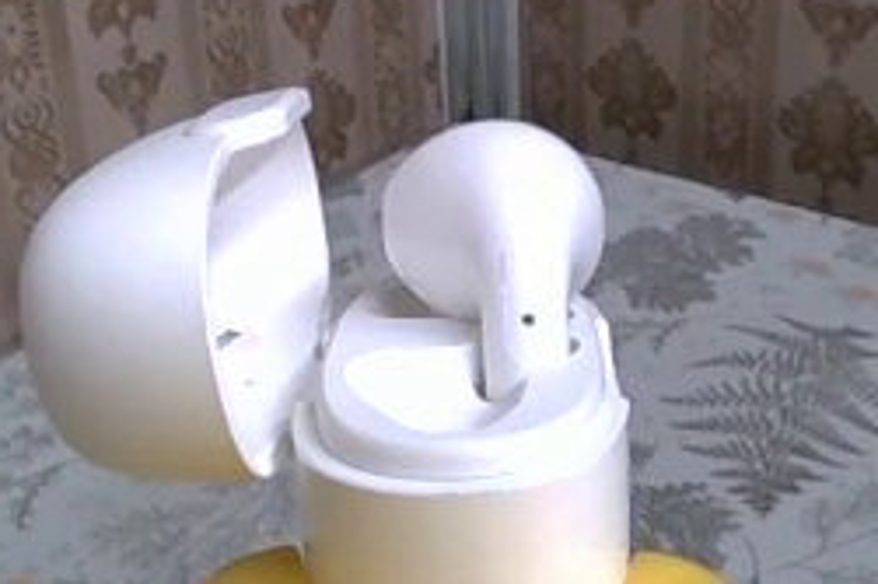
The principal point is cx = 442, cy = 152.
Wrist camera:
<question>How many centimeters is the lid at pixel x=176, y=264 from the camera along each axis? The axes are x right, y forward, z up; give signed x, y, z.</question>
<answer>(-1.5, 7.7, -0.6)</answer>
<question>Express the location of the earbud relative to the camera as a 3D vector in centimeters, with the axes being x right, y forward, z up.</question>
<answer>(0.3, 9.1, -0.3)</answer>
